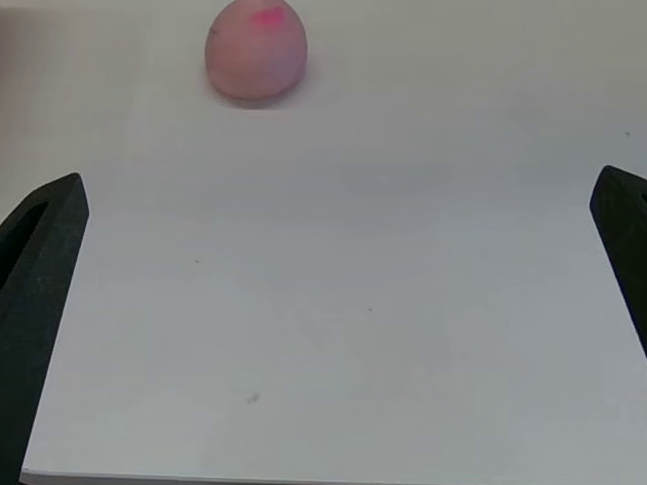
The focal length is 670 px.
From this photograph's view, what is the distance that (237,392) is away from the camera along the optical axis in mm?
299

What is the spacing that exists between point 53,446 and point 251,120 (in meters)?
0.23

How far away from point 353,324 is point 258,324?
0.05m

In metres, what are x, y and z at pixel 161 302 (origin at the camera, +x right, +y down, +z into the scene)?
(-0.080, 0.030, 0.321)

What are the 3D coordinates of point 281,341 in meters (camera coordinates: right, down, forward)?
(-0.021, 0.047, 0.318)

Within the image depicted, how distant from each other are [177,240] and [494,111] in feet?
0.76

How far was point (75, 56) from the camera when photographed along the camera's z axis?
0.43m

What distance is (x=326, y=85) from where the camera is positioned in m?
0.45

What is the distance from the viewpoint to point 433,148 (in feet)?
1.38

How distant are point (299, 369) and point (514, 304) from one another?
119 mm

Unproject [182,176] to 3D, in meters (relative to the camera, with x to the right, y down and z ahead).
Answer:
(-0.082, -0.038, 0.376)

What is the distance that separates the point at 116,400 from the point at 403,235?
6.94 inches

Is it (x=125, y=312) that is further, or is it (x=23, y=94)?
(x=23, y=94)

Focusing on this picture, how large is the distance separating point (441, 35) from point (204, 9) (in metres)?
0.18

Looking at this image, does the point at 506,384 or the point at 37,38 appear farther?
the point at 37,38

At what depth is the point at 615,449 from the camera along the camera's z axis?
310mm

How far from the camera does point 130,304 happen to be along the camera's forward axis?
31.7cm

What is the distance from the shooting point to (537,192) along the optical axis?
1.339ft

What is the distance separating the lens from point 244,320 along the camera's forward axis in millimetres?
322

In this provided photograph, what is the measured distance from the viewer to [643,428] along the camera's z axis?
0.32 meters

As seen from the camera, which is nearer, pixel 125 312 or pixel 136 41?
pixel 125 312
